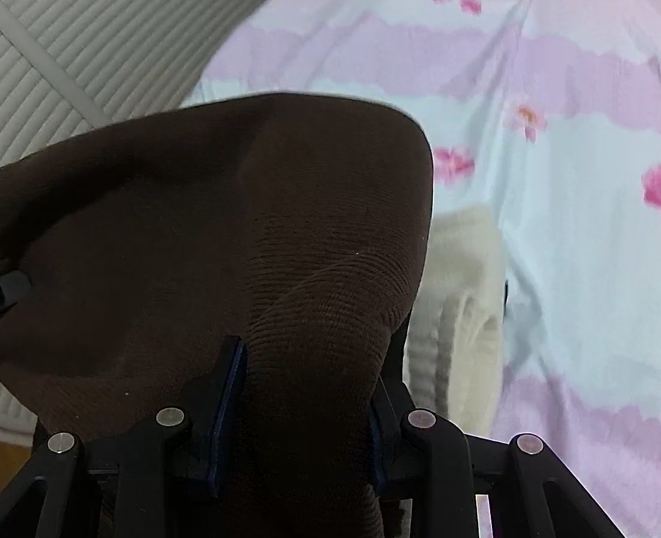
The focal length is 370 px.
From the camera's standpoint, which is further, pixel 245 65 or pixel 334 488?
pixel 245 65

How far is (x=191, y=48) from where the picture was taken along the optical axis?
0.998 m

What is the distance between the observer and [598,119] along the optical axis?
28.1cm

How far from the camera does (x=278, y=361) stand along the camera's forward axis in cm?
9.1

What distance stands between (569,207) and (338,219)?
263 mm

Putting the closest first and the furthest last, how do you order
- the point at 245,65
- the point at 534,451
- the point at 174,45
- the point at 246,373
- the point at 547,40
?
the point at 534,451
the point at 246,373
the point at 547,40
the point at 245,65
the point at 174,45

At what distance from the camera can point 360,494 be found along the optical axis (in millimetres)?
80

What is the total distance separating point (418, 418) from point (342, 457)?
0.021 meters

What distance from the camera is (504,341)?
26.3cm

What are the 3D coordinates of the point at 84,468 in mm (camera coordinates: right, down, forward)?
(-51, 45, 59)

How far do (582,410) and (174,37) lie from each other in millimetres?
1280

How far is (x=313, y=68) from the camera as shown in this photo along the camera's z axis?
0.422 meters

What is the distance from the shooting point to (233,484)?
0.084 meters

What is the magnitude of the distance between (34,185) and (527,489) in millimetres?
236

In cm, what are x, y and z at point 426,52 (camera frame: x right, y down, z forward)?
(11.9, -24.9, 37.4)

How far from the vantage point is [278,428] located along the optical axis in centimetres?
8.8
